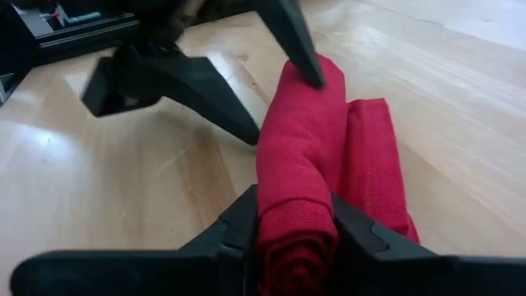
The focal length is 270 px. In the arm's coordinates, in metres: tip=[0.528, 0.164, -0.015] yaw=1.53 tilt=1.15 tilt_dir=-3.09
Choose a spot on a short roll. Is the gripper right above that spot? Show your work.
Short roll: pixel (297, 156)
Where the gripper would land: (289, 193)
Error right in the image ≈ 0.006 m
Error up in the image ≈ -0.003 m
Image right, in the arm's axes = (cos(yaw), sin(yaw)) = (cos(1.53), sin(1.53)) = (0.041, 0.999)
Image up, in the arm's axes = (-sin(yaw), cos(yaw)) = (-0.999, 0.041)
Move = error right × image right + error up × image up = 0.006 × (0.041, 0.999) + (-0.003) × (-0.999, 0.041) = (0.003, 0.006) m
New position = tip + move = (0.528, 0.164) + (0.003, 0.006) = (0.531, 0.170) m
Length of the move = √(0.003² + 0.006²) = 0.007 m
Lined up (within 0.02 m)? 0.007 < 0.02, so yes
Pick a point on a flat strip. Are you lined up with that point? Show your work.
Flat strip: pixel (374, 156)
Where the gripper would land: (289, 193)
Error right in the image ≈ 0.037 m
Error up in the image ≈ 0.012 m
Image right, in the arm's axes = (cos(yaw), sin(yaw)) = (cos(1.53), sin(1.53)) = (0.041, 0.999)
Image up, in the arm's axes = (-sin(yaw), cos(yaw)) = (-0.999, 0.041)
Move = error right × image right + error up × image up = 0.037 × (0.041, 0.999) + 0.012 × (-0.999, 0.041) = (-0.010, 0.037) m
New position = tip + move = (0.528, 0.164) + (-0.010, 0.037) = (0.518, 0.201) m
Length of the move = √((-0.010)² + 0.037²) = 0.038 m
Lined up (within 0.02 m)? 0.038 ≥ 0.02, so no
